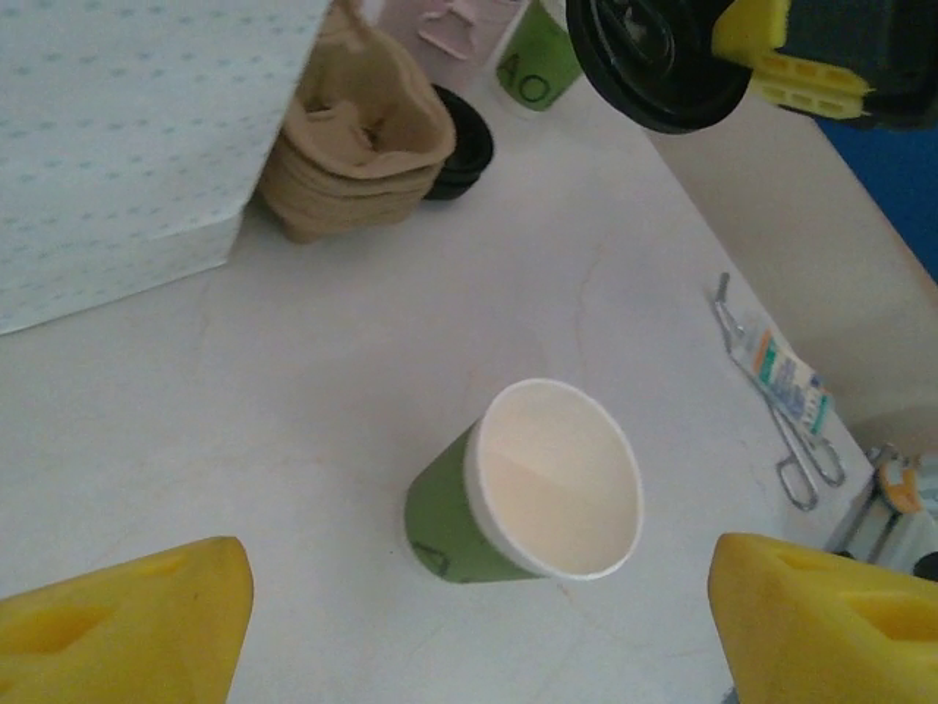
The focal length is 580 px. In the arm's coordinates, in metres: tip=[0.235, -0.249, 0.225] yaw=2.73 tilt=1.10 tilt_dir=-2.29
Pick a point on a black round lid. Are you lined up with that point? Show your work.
Black round lid: at (642, 50)
Going straight down, the gripper lands at: (232, 661)
Error right in the image ≈ 0.078 m
Error up in the image ≈ 0.210 m
Image right, in the arm's axes = (cos(yaw), sin(yaw)) = (cos(2.73), sin(2.73)) = (-0.916, 0.400)
Image up, in the arm's axes = (-sin(yaw), cos(yaw)) = (-0.400, -0.916)
Move = error right × image right + error up × image up = 0.078 × (-0.916, 0.400) + 0.210 × (-0.400, -0.916) = (-0.155, -0.161) m
New position = tip + move = (0.235, -0.249) + (-0.155, -0.161) = (0.080, -0.410) m
Length of the move = √((-0.155)² + (-0.161)²) = 0.223 m
Lined up (within 0.02 m)? 0.223 ≥ 0.02, so no
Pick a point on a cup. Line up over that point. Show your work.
Cup: at (532, 495)
Going straight down, the gripper lands at: (232, 661)
Error right in the image ≈ 0.113 m
Error up in the image ≈ 0.071 m
Image right, in the arm's axes = (cos(yaw), sin(yaw)) = (cos(2.73), sin(2.73)) = (-0.916, 0.400)
Image up, in the arm's axes = (-sin(yaw), cos(yaw)) = (-0.400, -0.916)
Move = error right × image right + error up × image up = 0.113 × (-0.916, 0.400) + 0.071 × (-0.400, -0.916) = (-0.132, -0.020) m
New position = tip + move = (0.235, -0.249) + (-0.132, -0.020) = (0.103, -0.269) m
Length of the move = √((-0.132)² + (-0.020)²) = 0.134 m
Lined up before the move (within 0.02 m)? 0.134 ≥ 0.02, so no
